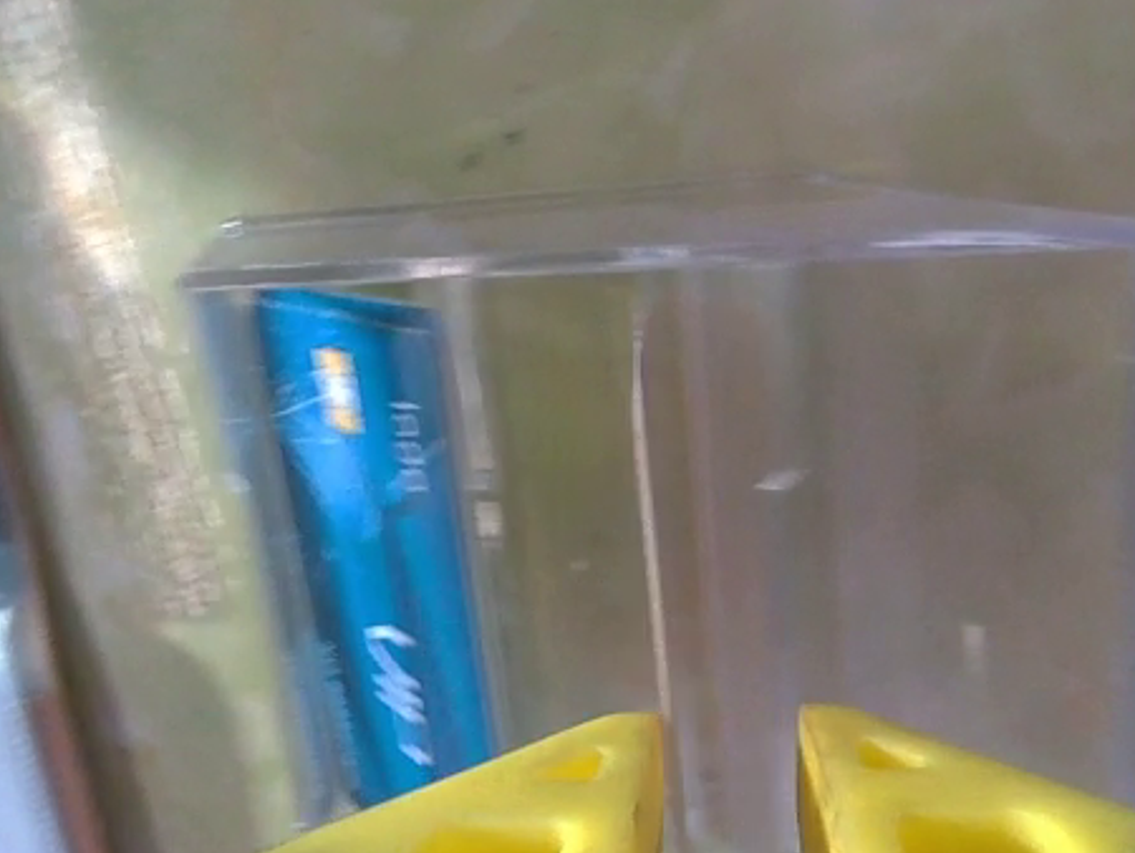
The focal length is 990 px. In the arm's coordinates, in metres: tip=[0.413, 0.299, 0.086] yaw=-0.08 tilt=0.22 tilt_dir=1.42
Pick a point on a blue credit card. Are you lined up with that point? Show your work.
Blue credit card: at (377, 546)
Going straight down, the gripper lands at: (718, 502)
Gap right in the picture ≈ -0.046 m
Gap up in the picture ≈ 0.006 m (measured in the arm's xy plane; from this camera angle, the point appears below the landing spot)
Picture right, in the arm's axes = (cos(yaw), sin(yaw)) = (cos(-0.08), sin(-0.08)) = (0.997, -0.080)
Picture up, in the arm's axes = (-sin(yaw), cos(yaw)) = (0.080, 0.997)
Move = gap right * picture right + gap up * picture up = -0.046 * (0.997, -0.080) + 0.006 * (0.080, 0.997) = (-0.045, 0.010) m
New position = tip + move = (0.413, 0.299) + (-0.045, 0.010) = (0.368, 0.309) m
Length of the move = sqrt((-0.045)^2 + 0.010^2) = 0.046 m
Lined up (within 0.02 m)? 0.046 >= 0.02, so no
